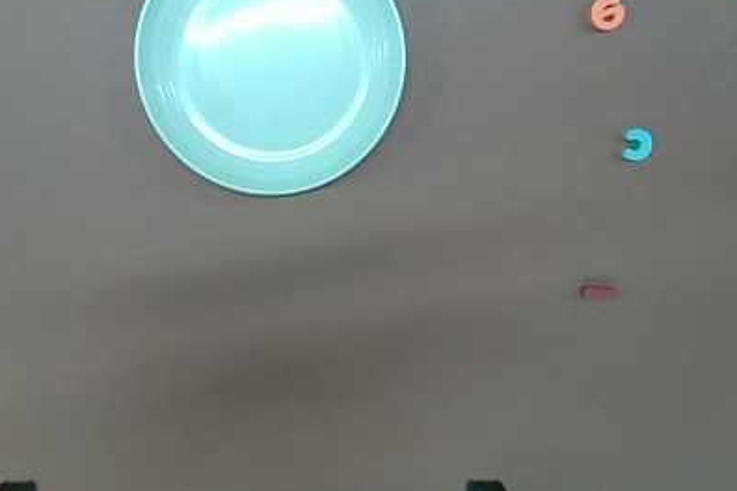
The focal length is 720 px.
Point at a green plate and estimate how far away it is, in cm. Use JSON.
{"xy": [270, 39], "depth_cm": 54.2}
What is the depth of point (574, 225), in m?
0.576
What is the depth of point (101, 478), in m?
0.604
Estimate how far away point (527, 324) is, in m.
0.589
